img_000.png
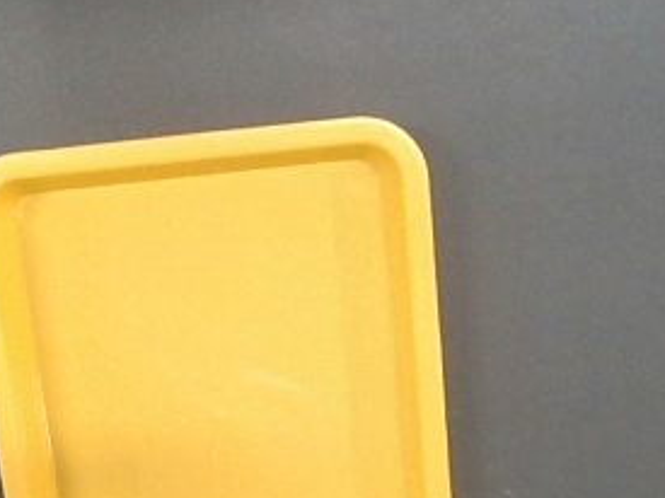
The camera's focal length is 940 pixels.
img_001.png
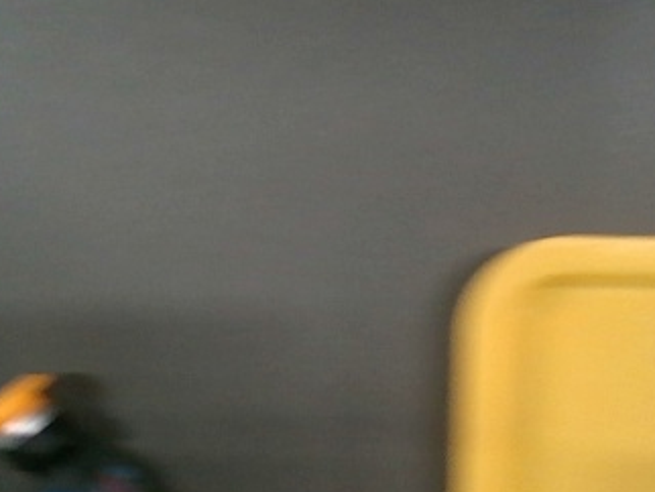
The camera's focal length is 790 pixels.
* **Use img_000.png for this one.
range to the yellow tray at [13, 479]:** 538 millimeters
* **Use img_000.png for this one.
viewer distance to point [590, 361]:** 577 millimeters
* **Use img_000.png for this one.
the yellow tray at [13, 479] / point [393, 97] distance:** 318 millimeters
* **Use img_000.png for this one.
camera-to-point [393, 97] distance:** 554 millimeters
